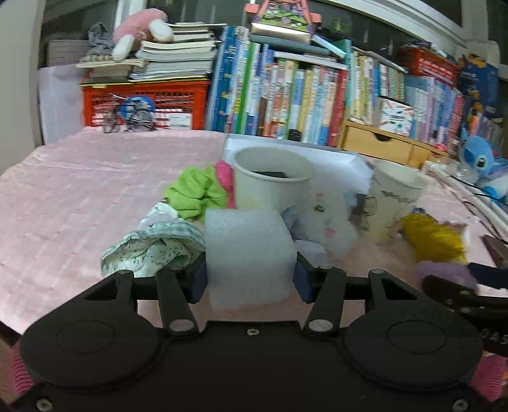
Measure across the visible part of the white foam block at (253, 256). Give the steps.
True size ≈ 4.7 cm
Edge pixels: (206, 260), (296, 254)
Size in pixels = sqrt((296 - 206)^2 + (260 - 254)^2) = 90 px
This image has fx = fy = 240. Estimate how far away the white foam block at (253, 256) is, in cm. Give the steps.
Depth = focal length * true size / size in pixels = 240 * 4.7 / 90 = 12.5 cm
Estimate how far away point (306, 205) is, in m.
0.24
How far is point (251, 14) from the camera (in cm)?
54.8
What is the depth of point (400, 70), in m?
0.56
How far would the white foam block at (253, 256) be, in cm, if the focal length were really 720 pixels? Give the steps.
Depth = focal length * true size / size in pixels = 720 * 4.7 / 90 = 37.6 cm
